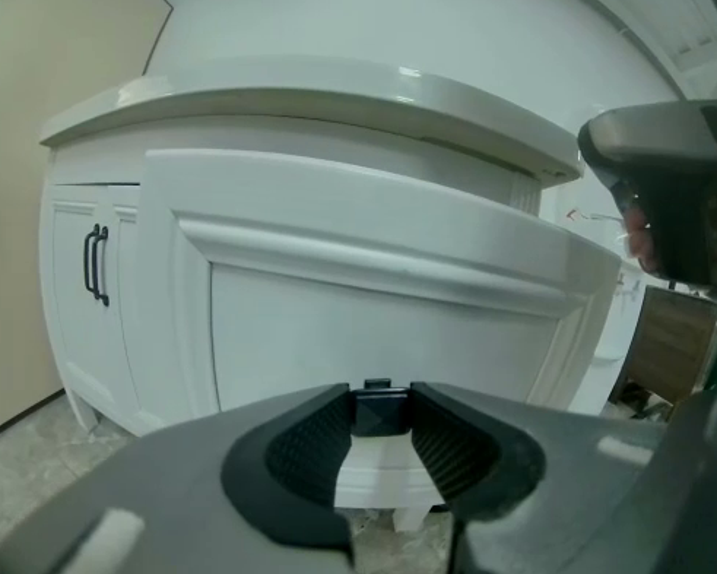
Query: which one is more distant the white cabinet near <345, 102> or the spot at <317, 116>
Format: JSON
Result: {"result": "spot at <317, 116>"}
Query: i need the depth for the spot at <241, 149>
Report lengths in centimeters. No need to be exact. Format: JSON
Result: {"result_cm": 22}
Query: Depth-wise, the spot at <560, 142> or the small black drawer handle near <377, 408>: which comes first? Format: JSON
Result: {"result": "small black drawer handle near <377, 408>"}
